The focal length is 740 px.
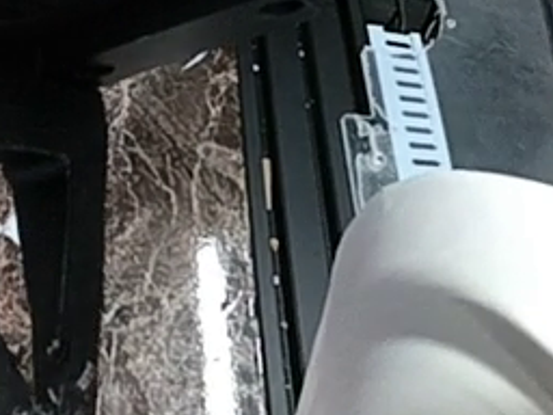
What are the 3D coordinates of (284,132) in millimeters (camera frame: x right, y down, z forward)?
(4, -40, 401)

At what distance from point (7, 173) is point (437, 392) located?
0.303ft

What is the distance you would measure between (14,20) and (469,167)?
0.352 meters

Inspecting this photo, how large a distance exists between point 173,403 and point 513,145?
10.57 inches

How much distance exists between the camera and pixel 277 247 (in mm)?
376

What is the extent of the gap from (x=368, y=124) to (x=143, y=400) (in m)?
0.203

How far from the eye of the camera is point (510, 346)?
94 mm

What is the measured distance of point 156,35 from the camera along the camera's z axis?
0.409 feet

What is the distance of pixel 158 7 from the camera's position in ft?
0.402

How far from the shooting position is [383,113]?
42.7 centimetres

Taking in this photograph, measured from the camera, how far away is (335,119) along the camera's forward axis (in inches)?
16.36

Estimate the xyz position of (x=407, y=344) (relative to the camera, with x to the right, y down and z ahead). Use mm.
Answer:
(18, 19, 100)

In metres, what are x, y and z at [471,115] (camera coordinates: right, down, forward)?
(0.123, -0.056, 0.452)

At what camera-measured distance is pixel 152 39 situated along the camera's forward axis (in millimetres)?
126

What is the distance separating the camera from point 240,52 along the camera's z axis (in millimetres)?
416

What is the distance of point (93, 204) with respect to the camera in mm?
140
